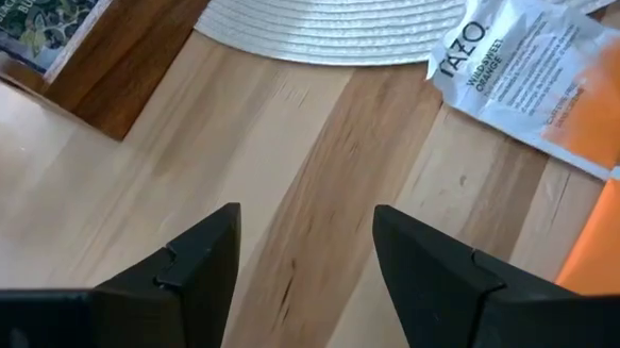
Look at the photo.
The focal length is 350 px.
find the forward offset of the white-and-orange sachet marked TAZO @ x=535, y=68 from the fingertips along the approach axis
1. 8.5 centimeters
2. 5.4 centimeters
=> 2.
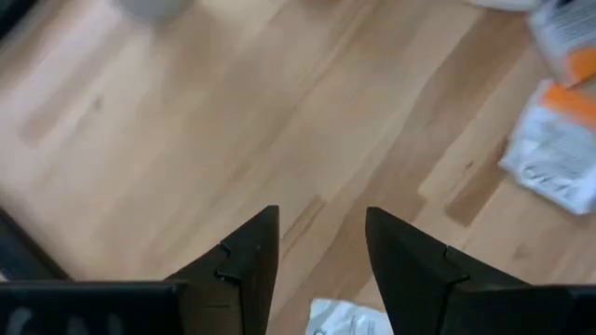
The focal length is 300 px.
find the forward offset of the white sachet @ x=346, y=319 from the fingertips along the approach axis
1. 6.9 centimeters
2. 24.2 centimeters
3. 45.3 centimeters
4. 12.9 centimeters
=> 1.
